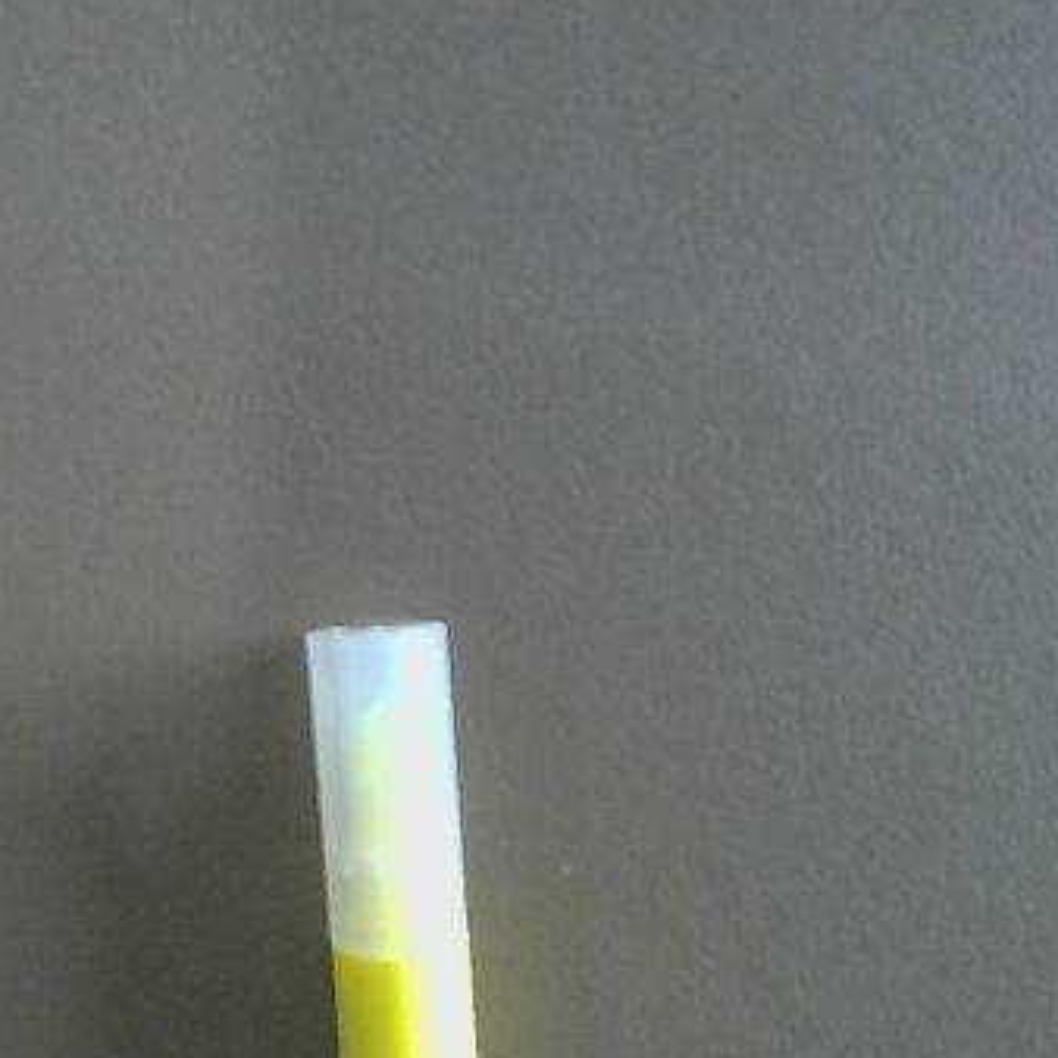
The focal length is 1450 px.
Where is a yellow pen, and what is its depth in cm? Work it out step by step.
Position in the image: (386, 755)
Endpoints: (340, 1028), (471, 1019)
Span in pixels = √((471 - 340)² + (1028 - 1019)²) = 131 px
Actual span ≈ 1.4 cm
Distance = focal length · actual span / span in pixels = 1450 · 1.4 / 131 = 15.5 cm
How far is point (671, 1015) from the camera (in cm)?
17.0
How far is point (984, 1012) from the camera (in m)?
0.171
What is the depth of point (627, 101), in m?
0.163
